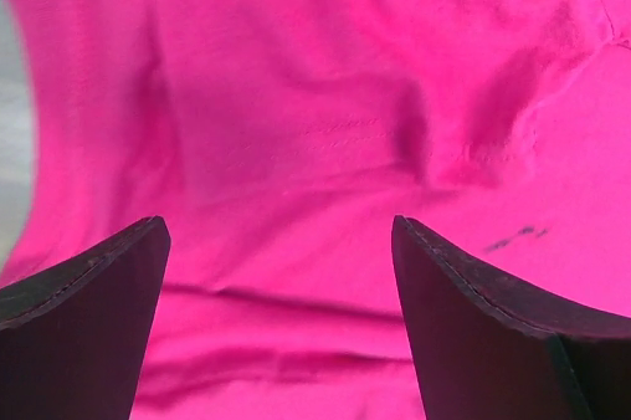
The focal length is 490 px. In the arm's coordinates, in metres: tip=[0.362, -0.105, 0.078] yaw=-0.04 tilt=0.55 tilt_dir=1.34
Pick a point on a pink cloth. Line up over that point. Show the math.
Pink cloth: pixel (282, 60)
Spot straight below the gripper: (267, 162)
Error right in the image: about 0.007 m
Error up in the image: about 0.042 m
Image right, in the arm's axes = (cos(yaw), sin(yaw)) = (cos(-0.04), sin(-0.04)) = (0.999, -0.040)
Image up, in the arm's axes = (-sin(yaw), cos(yaw)) = (0.040, 0.999)
Move = error right * image right + error up * image up = 0.007 * (0.999, -0.040) + 0.042 * (0.040, 0.999) = (0.009, 0.042) m
Goal = tip + move = (0.362, -0.105) + (0.009, 0.042) = (0.371, -0.063) m
Distance to move = sqrt(0.009^2 + 0.042^2) = 0.043 m
Lined up to begin with (within 0.02 m)? 0.043 >= 0.02, so no
